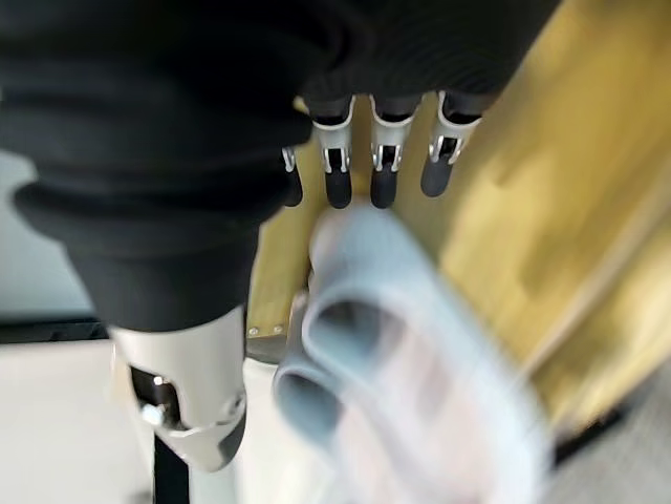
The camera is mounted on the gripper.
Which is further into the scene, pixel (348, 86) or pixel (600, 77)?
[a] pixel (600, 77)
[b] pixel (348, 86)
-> [a] pixel (600, 77)
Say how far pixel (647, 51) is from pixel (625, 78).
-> 10 millimeters
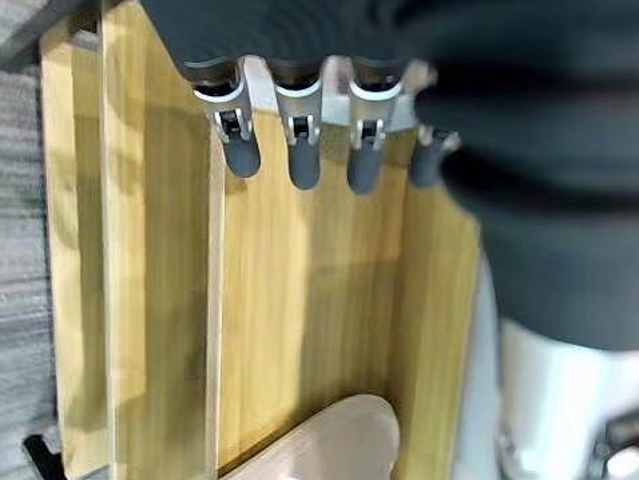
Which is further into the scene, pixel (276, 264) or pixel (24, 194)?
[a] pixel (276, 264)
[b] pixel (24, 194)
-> [b] pixel (24, 194)
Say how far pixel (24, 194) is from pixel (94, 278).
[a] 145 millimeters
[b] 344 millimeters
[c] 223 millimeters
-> [a] 145 millimeters
